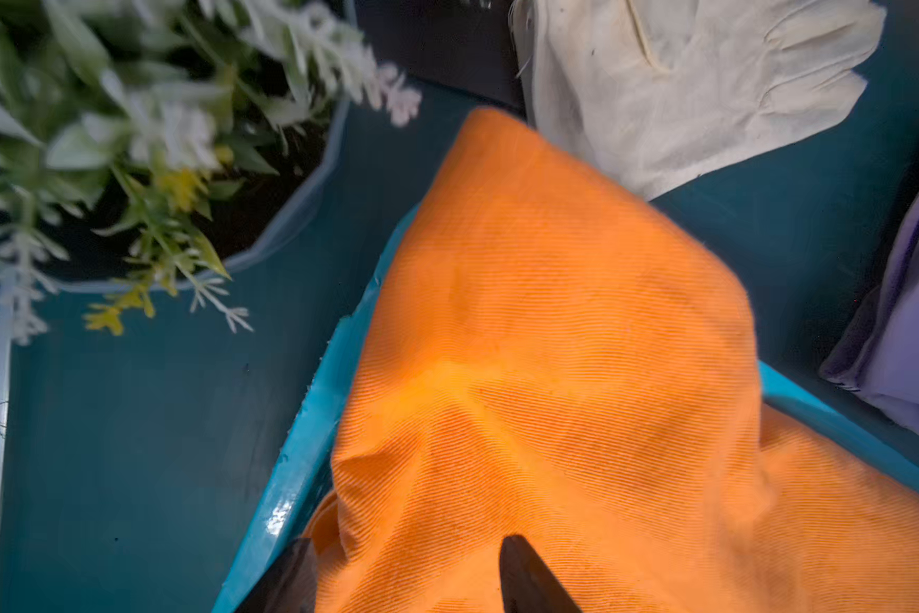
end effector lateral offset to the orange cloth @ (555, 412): right by 0.056 metres
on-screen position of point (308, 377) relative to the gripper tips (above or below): above
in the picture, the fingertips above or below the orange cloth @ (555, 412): below
